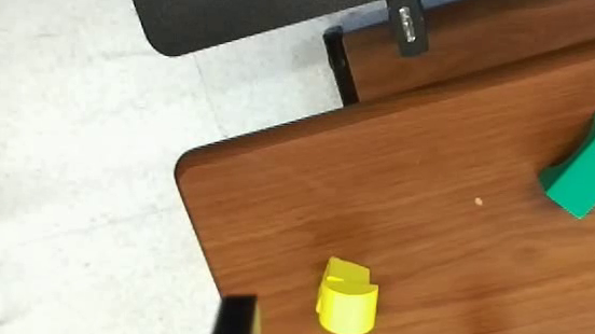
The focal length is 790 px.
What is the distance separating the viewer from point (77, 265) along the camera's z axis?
1562 mm

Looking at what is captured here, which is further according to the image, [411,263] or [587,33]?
[587,33]

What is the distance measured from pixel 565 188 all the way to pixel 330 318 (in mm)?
175

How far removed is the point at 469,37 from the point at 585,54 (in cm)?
65.0

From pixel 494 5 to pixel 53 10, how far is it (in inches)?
29.19

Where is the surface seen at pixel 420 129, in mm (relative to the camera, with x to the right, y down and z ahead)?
(80, -24, 509)

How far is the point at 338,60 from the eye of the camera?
1.28 meters

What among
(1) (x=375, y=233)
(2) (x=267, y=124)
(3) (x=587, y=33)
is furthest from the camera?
(2) (x=267, y=124)

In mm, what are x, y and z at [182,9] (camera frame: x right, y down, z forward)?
(-72, -100, 520)

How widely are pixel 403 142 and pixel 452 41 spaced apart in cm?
66.3

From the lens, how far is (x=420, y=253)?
53.8cm

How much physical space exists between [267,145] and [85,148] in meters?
1.01

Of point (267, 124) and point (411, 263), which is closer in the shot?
point (411, 263)

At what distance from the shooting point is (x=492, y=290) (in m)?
0.54

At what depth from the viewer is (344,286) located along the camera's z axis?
53.0 cm

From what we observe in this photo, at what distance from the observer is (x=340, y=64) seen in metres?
1.27

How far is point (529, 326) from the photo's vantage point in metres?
0.55

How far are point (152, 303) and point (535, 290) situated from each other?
113.0 cm

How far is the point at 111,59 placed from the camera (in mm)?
1407

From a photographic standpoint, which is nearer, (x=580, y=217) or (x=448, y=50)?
(x=580, y=217)

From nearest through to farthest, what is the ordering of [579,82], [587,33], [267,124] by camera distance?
[579,82]
[587,33]
[267,124]

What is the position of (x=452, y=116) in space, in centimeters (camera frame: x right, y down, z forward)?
(9.9, -3.2, 50.3)

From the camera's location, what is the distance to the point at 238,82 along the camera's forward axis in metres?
1.38
